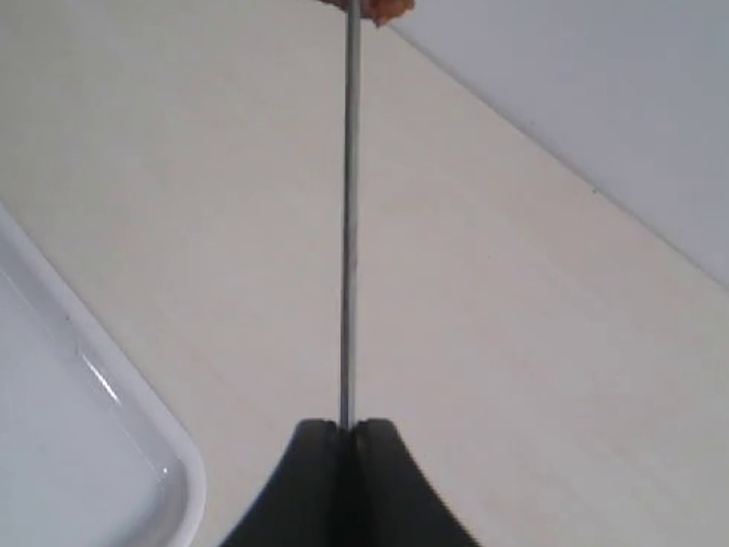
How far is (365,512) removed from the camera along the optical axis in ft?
0.297

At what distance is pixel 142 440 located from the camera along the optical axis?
0.272 meters

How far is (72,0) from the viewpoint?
0.387 metres

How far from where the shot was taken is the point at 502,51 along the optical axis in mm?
370

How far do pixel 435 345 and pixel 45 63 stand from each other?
237 millimetres

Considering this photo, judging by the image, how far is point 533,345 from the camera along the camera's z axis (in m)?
0.322

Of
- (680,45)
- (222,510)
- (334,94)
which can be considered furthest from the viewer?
(334,94)

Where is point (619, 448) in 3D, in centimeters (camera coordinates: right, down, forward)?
(10.4, 7.1, 30.4)

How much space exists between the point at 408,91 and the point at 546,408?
18.2cm

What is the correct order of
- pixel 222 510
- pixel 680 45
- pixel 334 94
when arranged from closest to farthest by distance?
pixel 222 510
pixel 680 45
pixel 334 94

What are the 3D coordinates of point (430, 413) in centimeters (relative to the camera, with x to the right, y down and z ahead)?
(2.7, 5.7, 29.9)

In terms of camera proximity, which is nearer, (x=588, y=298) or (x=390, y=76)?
(x=588, y=298)

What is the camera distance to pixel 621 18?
0.311m

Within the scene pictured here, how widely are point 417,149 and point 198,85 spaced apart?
0.116 metres

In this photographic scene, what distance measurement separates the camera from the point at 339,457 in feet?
0.333

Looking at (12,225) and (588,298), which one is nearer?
(12,225)

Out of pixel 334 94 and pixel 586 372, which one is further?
pixel 334 94

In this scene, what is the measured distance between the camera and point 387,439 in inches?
4.24

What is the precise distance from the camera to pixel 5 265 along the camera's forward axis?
0.299m

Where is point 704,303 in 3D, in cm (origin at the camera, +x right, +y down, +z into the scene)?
(15.7, 1.4, 34.7)

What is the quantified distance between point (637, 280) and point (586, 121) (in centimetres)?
7.9

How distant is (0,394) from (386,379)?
0.487 feet
